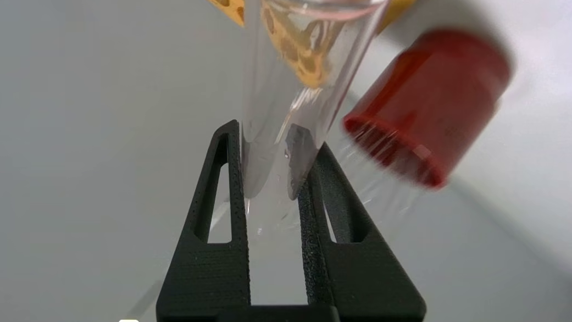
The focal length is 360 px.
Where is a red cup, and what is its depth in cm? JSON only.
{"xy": [418, 119], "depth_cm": 21.8}
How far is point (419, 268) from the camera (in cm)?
43.4
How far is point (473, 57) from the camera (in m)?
0.224
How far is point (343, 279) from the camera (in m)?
0.072
